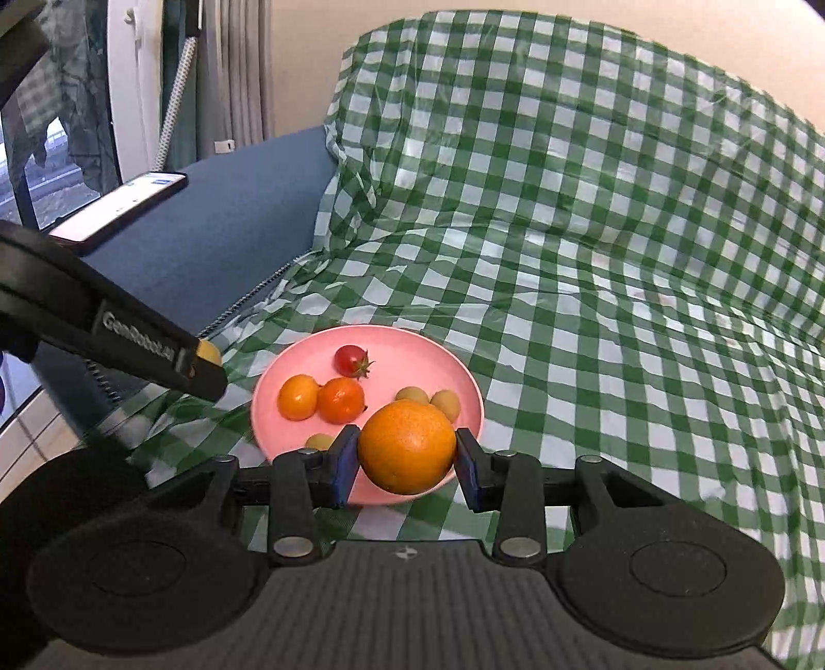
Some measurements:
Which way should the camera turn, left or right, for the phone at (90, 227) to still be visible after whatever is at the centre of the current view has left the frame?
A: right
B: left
B
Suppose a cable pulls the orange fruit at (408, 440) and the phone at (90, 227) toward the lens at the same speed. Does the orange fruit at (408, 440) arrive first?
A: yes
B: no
A
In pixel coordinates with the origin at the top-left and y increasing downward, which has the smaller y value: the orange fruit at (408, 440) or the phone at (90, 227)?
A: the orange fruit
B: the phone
B
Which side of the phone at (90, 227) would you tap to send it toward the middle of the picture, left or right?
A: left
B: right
A
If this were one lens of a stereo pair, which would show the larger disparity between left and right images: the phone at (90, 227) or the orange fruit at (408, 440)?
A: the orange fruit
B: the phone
A
